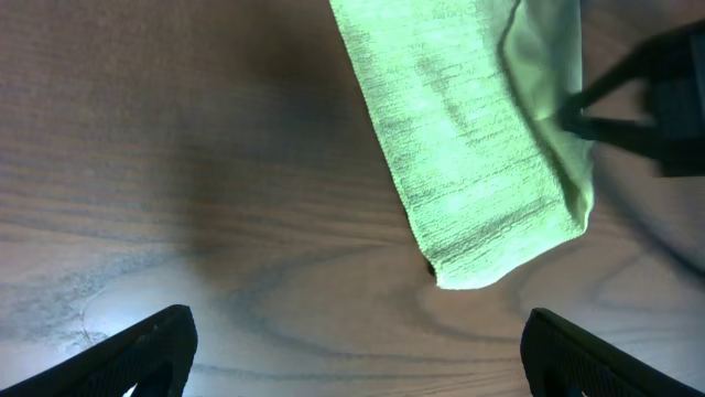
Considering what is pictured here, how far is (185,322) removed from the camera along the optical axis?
0.094 metres

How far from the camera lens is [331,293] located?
227 mm

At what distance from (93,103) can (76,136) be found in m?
0.019

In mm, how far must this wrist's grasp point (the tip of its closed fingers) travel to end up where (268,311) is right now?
131

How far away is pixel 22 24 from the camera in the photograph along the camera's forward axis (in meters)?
0.175

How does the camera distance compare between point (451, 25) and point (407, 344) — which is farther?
point (451, 25)

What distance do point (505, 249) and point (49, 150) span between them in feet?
0.974

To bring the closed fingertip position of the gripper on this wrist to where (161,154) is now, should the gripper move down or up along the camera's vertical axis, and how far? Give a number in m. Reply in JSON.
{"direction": "up", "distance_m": 0.058}

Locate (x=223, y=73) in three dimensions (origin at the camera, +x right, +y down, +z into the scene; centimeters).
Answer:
(-7.8, -7.4, 20.9)

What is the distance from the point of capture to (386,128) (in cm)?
24.8

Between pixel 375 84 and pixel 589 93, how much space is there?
133mm

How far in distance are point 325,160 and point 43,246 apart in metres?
0.153

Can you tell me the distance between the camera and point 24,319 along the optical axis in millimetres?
168

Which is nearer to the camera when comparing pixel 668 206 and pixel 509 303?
pixel 509 303

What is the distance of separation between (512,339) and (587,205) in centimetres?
13.8

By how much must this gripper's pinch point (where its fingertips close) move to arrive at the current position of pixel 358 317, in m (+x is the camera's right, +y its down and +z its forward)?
(0.003, 0.043, 0.138)

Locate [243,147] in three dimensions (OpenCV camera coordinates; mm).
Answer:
(-66, -31, 212)

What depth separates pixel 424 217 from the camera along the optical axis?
0.256 meters

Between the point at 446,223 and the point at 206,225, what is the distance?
163mm

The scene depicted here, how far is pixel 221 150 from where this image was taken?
0.679 ft

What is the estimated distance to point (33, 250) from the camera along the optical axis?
0.561 ft

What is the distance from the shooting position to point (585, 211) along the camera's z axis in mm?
315

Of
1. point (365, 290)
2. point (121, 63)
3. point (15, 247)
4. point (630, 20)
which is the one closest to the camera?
point (15, 247)

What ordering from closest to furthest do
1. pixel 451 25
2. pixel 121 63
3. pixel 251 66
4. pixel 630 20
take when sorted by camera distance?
pixel 121 63 → pixel 251 66 → pixel 451 25 → pixel 630 20

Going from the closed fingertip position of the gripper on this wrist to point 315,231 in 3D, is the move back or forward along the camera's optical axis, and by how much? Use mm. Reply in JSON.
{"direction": "forward", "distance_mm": 130}

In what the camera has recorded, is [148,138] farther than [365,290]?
No

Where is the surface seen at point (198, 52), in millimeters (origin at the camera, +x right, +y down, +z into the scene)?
(-90, -85, 205)
